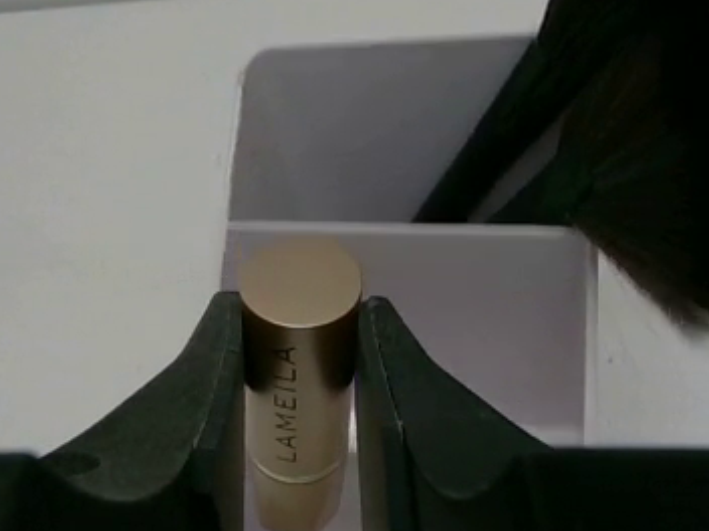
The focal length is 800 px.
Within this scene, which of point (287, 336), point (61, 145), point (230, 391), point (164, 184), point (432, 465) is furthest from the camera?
point (61, 145)

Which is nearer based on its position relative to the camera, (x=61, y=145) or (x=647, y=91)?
(x=647, y=91)

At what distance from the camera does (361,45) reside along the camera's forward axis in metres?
0.21

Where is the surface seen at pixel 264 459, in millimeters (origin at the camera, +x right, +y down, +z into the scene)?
(-17, 37, 154)

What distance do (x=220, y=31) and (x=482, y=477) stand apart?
0.42 m

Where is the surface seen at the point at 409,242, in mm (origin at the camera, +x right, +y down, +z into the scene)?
(14, -6, 200)

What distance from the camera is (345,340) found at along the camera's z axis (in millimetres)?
136

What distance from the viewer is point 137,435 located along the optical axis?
85mm

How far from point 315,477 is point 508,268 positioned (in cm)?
7.4

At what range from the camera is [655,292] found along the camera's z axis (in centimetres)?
15.5

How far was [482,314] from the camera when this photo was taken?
8.68 inches

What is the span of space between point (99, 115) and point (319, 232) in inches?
10.76

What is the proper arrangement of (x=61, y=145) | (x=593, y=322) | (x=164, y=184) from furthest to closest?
(x=61, y=145), (x=164, y=184), (x=593, y=322)

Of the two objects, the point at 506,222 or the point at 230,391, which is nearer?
the point at 230,391

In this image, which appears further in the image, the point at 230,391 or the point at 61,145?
the point at 61,145

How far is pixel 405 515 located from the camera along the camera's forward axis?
0.288ft

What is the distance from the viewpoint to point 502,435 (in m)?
0.09

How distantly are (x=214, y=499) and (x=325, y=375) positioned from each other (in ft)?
0.15

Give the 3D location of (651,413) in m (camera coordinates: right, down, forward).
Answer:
(0.099, 0.049, 0.274)

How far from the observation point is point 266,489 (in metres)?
0.16

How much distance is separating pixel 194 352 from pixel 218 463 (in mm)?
23

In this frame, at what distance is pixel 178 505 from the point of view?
70 mm

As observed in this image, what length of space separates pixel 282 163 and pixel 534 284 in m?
0.09
